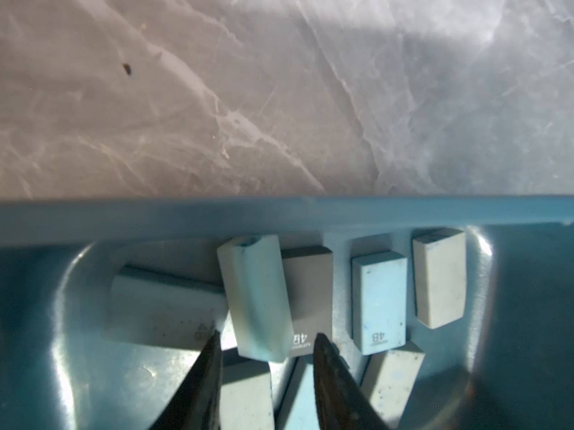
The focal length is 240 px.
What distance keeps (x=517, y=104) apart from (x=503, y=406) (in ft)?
0.52

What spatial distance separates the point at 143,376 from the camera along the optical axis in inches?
3.98

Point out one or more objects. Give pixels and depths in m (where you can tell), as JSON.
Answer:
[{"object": "storage box", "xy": [268, 212]}, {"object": "pale eraser", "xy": [253, 290], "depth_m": 0.091}]

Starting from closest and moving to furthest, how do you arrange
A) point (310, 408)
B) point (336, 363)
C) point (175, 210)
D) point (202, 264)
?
1. point (175, 210)
2. point (336, 363)
3. point (202, 264)
4. point (310, 408)

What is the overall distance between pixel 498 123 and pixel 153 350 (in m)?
0.20

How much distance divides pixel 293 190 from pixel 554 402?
6.33 inches

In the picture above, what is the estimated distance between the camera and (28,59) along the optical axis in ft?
0.24

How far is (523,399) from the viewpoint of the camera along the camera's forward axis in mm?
140

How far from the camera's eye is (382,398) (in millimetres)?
132

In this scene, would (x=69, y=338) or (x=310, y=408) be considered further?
(x=310, y=408)

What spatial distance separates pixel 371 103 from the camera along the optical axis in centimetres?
11.3

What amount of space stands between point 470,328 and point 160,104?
7.84 inches

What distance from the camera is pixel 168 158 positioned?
9.2cm

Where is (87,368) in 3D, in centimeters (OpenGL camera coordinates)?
(-8.1, -5.9, -9.3)

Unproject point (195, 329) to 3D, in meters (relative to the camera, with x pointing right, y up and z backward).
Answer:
(-0.037, -0.043, -0.095)

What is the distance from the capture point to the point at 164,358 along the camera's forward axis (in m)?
0.10

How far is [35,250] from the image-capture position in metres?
0.07

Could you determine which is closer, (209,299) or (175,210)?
(175,210)
